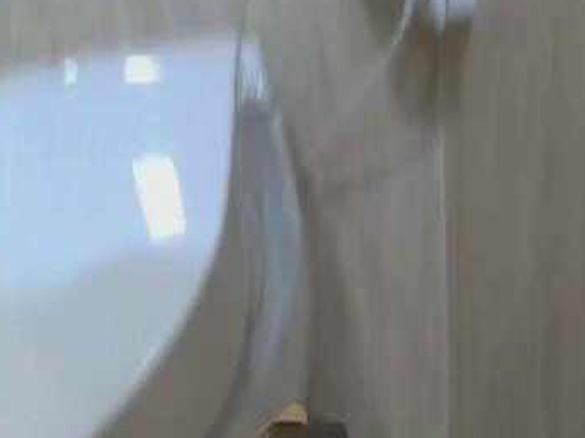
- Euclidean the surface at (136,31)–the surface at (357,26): 305 mm
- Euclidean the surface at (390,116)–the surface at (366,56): 68 mm
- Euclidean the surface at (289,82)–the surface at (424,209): 232 mm
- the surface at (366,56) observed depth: 759 mm
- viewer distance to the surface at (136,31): 776 mm
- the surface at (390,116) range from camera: 766 mm
